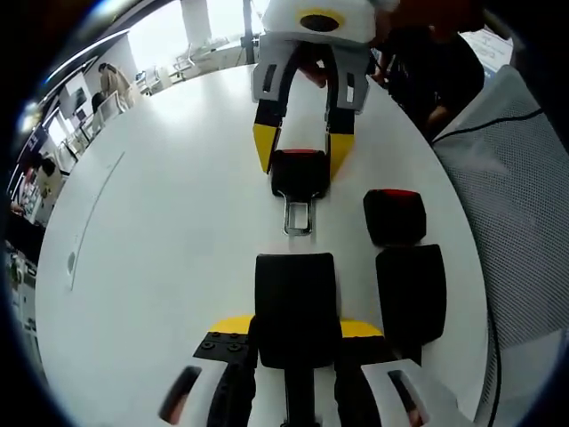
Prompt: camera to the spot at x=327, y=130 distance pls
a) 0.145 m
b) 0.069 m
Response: a) 0.145 m

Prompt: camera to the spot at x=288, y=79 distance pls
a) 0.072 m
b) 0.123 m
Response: b) 0.123 m

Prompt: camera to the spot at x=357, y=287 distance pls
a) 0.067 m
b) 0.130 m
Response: b) 0.130 m

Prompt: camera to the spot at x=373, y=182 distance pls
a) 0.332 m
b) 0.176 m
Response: b) 0.176 m

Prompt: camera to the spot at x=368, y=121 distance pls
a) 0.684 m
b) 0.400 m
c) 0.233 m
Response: c) 0.233 m

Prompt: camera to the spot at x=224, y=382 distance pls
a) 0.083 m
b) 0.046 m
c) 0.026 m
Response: b) 0.046 m

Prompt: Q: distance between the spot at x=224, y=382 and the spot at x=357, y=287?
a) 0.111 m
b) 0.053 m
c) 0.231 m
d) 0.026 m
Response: a) 0.111 m

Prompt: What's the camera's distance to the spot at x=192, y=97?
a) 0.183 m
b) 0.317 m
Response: b) 0.317 m

